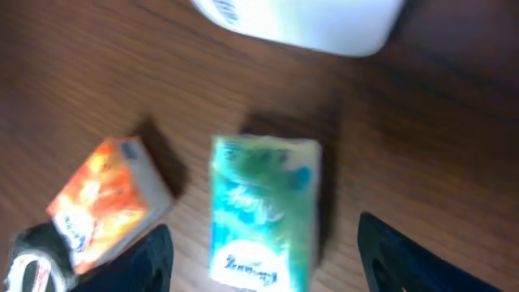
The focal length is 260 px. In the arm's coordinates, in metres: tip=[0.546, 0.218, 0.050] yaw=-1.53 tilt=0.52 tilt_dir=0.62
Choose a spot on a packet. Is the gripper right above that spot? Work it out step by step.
Packet: pixel (263, 166)
Going straight down, the gripper lands at: (270, 225)
Offset right in the picture ≈ -0.004 m
Offset up in the picture ≈ 0.025 m
Picture right, in the arm's axes = (cos(yaw), sin(yaw)) = (cos(-1.53), sin(-1.53)) = (0.041, -0.999)
Picture up, in the arm's axes = (-sin(yaw), cos(yaw)) = (0.999, 0.041)
Move = offset right * picture right + offset up * picture up = -0.004 * (0.041, -0.999) + 0.025 * (0.999, 0.041) = (0.025, 0.005) m
New position = tip + move = (0.546, 0.218) + (0.025, 0.005) = (0.571, 0.223) m
Length of the move = sqrt(0.025^2 + 0.005^2) = 0.025 m
Lined up (within 0.02 m)? 0.025 >= 0.02, so no
